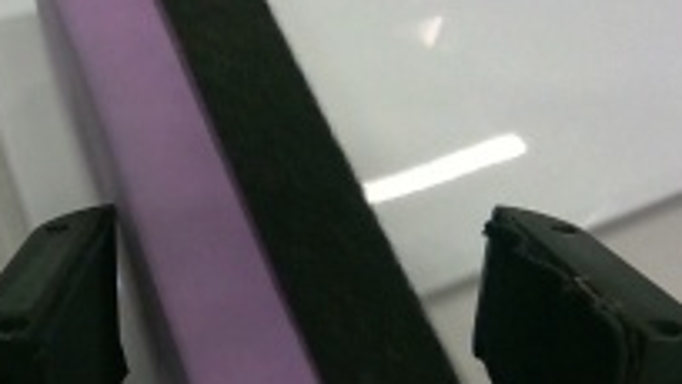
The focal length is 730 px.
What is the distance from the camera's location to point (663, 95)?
0.180m

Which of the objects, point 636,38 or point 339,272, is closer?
point 339,272

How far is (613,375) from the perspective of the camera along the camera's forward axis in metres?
0.075

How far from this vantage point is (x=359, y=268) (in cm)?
9.2

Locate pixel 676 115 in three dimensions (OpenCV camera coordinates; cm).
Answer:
(7.5, -1.7, 17.8)

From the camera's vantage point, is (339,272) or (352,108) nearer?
(339,272)

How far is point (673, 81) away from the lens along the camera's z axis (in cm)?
18.2

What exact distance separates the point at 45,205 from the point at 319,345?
0.084m

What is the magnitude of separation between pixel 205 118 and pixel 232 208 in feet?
0.072

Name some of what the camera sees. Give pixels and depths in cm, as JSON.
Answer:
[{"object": "eraser", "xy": [262, 252], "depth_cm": 7.9}]

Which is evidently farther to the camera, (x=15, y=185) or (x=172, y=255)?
(x=15, y=185)

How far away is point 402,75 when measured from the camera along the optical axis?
17.1 cm

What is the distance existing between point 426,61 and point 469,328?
0.066 meters

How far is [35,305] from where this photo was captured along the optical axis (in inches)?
2.72

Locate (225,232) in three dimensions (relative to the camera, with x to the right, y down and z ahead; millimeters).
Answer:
(-13, 4, 79)

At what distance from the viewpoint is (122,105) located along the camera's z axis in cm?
9.4

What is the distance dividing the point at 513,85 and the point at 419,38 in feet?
0.078

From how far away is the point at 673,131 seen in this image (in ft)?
0.577
